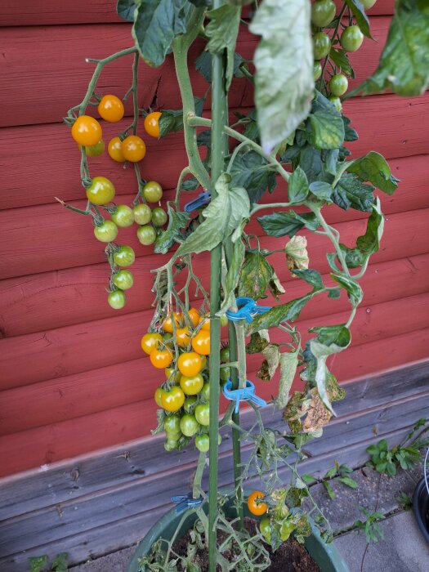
The point at x=111, y=377 or the blue plant clip at x=247, y=310, farther from camera?
the point at x=111, y=377
How much distance separates the camera from the ripe tomato cluster at x=107, y=191? [cm]
56.9 cm
Hey, which is nearer the camera, the point at x=49, y=311 or the point at x=261, y=274?
the point at x=261, y=274
How far is the point at x=98, y=297 from me, looking through this camera? [cm]
76.5 cm
how far is it the ripe tomato cluster at x=107, y=191 to the blue plant clip at x=247, y=310
[cm]
20.6 cm
